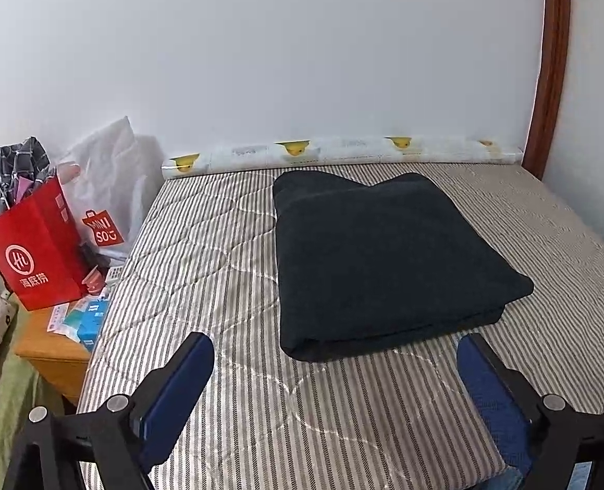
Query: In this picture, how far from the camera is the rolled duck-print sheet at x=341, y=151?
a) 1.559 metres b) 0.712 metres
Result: b
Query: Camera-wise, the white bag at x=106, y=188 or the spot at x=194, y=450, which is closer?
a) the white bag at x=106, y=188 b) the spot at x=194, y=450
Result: b
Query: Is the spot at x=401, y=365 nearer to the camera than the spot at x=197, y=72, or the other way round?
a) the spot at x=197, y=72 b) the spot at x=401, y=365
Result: b
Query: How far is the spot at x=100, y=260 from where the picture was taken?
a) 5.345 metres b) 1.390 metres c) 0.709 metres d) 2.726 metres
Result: c
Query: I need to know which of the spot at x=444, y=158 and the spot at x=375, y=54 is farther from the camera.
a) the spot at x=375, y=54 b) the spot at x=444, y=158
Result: b
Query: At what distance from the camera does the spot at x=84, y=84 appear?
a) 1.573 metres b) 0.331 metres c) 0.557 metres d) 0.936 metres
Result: c
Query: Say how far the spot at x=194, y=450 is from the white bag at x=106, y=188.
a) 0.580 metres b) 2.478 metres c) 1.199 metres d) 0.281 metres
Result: a
